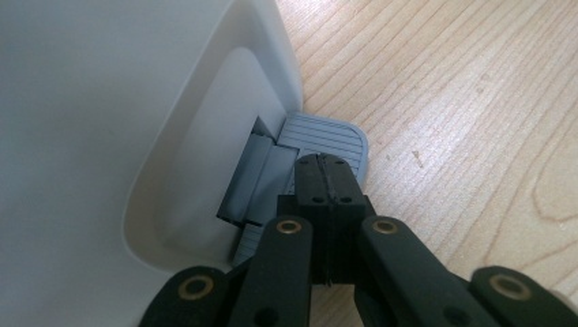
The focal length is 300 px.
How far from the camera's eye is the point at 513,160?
0.353ft

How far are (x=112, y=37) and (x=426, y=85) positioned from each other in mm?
120

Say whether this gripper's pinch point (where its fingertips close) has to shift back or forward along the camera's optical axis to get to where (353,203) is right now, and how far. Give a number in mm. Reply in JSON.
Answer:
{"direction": "back", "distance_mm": 38}

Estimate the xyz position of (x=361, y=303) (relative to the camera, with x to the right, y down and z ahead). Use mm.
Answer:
(18, 34, 72)

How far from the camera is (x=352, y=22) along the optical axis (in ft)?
0.503

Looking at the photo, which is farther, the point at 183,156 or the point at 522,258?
the point at 522,258

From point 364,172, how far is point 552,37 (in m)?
0.096

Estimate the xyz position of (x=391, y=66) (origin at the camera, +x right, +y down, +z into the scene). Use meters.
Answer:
(0.048, -0.045, 0.137)

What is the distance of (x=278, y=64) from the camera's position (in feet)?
0.343

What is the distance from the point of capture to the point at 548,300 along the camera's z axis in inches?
1.93

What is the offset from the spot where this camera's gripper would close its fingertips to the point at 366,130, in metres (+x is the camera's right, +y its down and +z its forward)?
(0.024, -0.022, 0.015)

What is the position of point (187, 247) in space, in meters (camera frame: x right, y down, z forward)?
(-0.028, 0.023, 0.081)

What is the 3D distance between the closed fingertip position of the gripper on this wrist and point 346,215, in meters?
0.039

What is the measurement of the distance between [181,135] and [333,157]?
0.160 feet

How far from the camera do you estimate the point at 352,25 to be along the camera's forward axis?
153mm

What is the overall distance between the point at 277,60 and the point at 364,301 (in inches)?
3.12

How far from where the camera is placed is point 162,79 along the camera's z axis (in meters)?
0.060

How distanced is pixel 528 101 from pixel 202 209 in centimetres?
12.7

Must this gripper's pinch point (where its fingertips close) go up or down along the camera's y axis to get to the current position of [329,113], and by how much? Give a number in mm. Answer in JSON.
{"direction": "up", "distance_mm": 30}

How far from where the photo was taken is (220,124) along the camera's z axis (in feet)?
0.279

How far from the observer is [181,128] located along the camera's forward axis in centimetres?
6.9

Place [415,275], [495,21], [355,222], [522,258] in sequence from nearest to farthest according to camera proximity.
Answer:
[415,275], [355,222], [522,258], [495,21]

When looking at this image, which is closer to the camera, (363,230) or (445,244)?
(363,230)

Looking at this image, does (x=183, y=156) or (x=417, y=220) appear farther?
(x=417, y=220)

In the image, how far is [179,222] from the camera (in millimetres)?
80

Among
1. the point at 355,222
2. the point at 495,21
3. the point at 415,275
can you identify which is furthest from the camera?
the point at 495,21

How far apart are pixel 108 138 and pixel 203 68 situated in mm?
27
